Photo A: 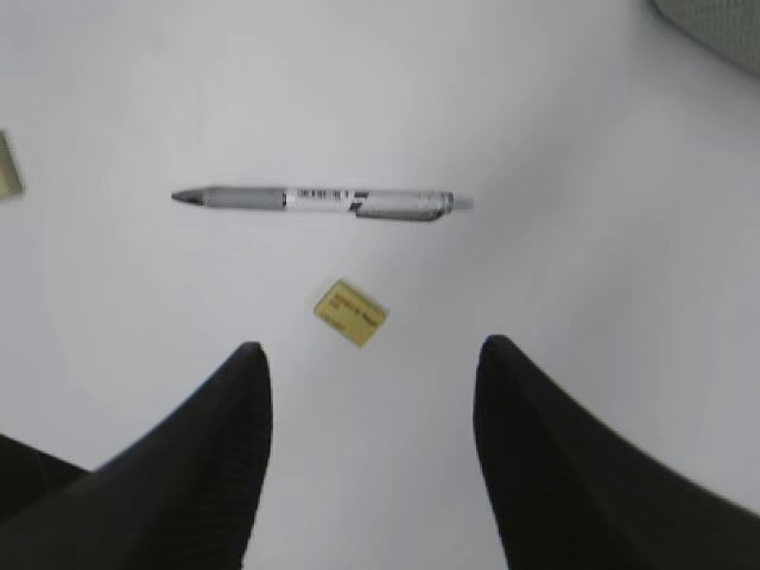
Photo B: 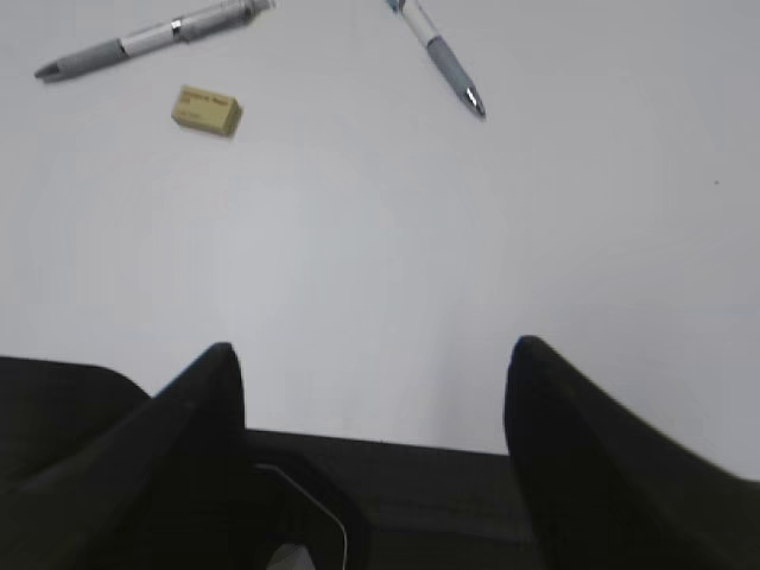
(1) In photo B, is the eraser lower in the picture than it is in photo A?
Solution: no
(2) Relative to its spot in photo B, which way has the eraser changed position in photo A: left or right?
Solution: right
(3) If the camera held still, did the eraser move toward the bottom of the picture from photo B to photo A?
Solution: yes
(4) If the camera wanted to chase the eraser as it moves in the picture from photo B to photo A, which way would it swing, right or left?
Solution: right
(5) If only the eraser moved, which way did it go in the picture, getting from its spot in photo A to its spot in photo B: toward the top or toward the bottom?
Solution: toward the top
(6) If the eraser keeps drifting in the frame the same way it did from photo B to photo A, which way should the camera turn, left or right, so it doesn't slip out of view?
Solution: right
